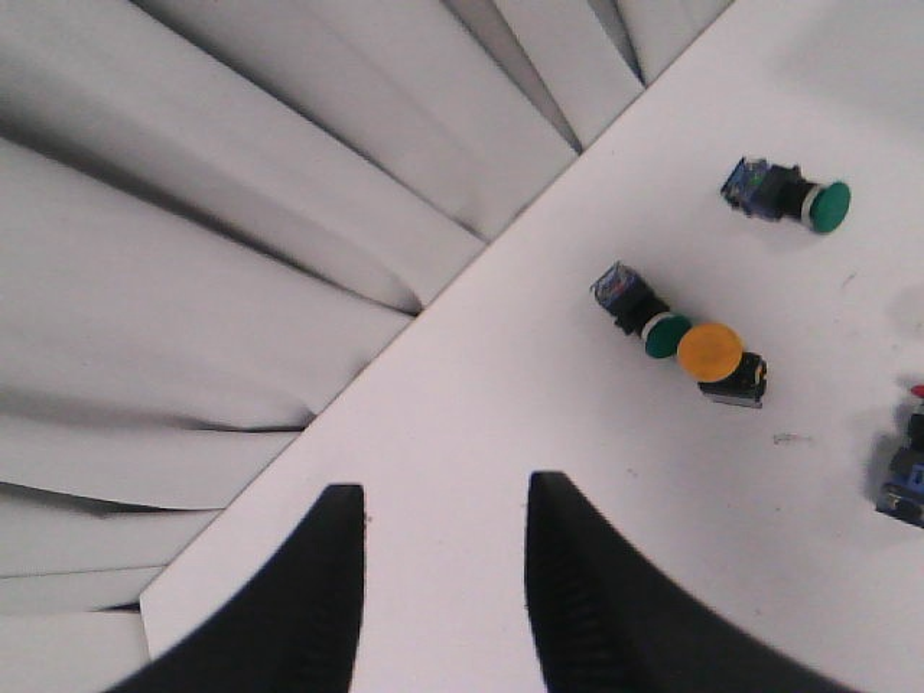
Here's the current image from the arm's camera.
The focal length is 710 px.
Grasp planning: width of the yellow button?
around 0.037 meters
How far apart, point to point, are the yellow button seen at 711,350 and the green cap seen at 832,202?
around 0.137 meters
